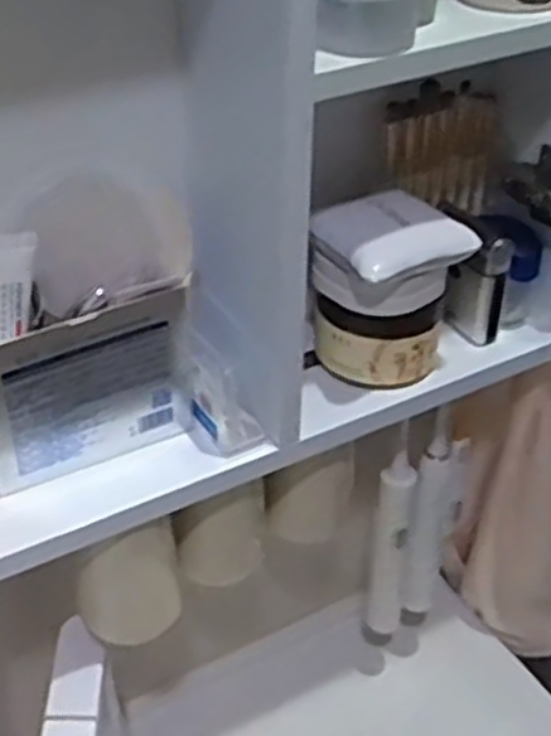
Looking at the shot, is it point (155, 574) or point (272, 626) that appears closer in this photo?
point (155, 574)

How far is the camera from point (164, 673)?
79.0 centimetres

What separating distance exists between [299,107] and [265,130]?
0.03 metres

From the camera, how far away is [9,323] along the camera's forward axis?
17.87 inches

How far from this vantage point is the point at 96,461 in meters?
0.52

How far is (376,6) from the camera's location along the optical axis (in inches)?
16.84

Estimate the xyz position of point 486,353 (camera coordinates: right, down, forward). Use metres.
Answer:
(0.134, -0.011, 0.620)

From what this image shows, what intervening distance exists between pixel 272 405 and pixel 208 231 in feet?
0.34

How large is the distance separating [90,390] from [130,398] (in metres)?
0.03

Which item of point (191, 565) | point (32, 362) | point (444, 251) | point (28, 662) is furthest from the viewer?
point (28, 662)

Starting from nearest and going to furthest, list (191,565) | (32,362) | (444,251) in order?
(32,362) → (444,251) → (191,565)

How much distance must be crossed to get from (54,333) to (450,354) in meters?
0.28

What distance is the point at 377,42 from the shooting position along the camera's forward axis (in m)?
0.44

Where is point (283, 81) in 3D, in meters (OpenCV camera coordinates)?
(0.003, -0.132, 0.418)

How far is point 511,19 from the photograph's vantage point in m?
0.48

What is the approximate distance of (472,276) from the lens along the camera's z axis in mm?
593

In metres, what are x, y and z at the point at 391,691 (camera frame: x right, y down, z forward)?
(0.095, 0.271, 0.833)

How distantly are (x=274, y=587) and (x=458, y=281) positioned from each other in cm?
33.8

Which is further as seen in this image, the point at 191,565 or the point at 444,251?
the point at 191,565

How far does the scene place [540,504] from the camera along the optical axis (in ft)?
2.56

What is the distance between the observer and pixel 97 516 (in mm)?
509

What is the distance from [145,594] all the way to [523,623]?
1.360ft

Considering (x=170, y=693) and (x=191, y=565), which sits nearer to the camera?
(x=191, y=565)
